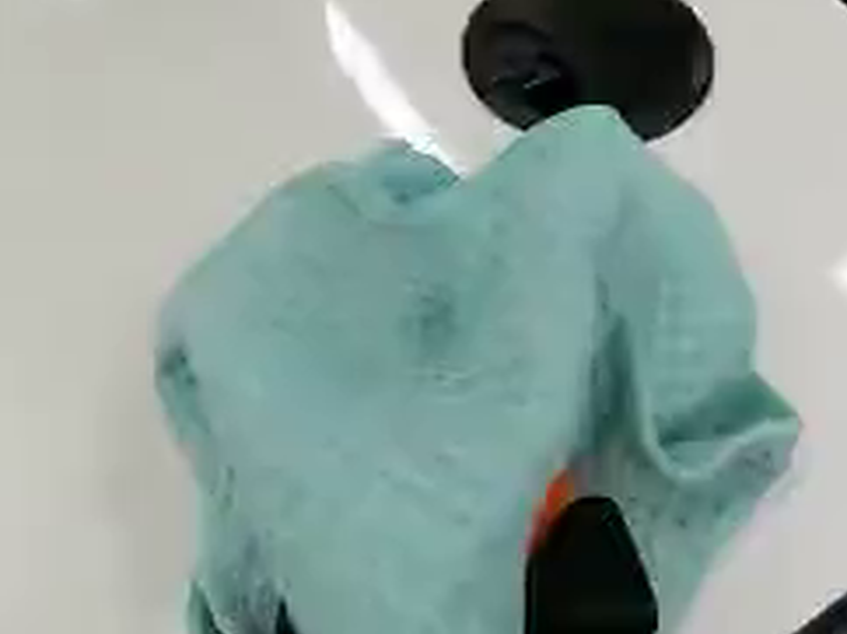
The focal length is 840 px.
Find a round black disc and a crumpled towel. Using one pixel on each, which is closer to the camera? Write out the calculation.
Round black disc: pixel (582, 43), depth ≈ 29.8 cm
Crumpled towel: pixel (435, 355), depth ≈ 15.1 cm
Compare the depths: 15.1 < 29.8
Closer: crumpled towel
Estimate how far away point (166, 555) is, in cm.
21.1
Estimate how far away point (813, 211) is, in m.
0.264
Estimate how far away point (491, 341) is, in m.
0.152
